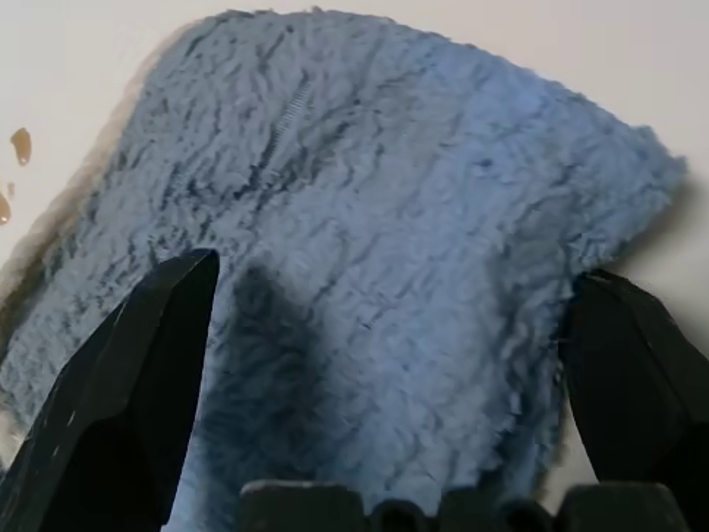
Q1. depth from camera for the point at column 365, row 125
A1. 12.8 centimetres

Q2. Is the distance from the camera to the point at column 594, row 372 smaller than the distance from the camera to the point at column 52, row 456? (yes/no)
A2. no

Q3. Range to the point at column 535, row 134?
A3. 11.5 centimetres

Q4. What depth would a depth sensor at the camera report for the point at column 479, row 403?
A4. 10.7 centimetres

